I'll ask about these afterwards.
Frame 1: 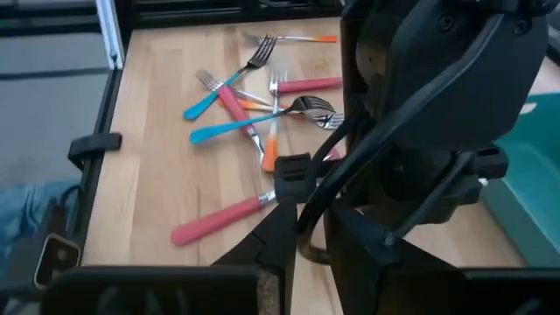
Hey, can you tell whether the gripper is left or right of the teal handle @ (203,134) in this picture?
Right
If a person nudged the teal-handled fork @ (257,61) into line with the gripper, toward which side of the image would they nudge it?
Right
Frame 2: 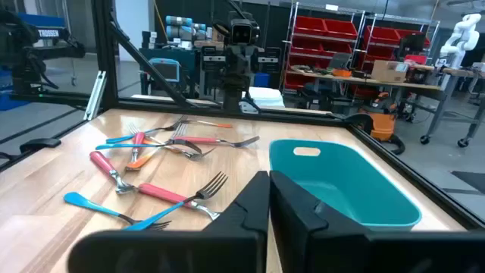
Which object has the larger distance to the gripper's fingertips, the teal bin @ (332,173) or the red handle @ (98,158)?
The red handle
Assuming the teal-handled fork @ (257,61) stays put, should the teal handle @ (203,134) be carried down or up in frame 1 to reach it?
Up
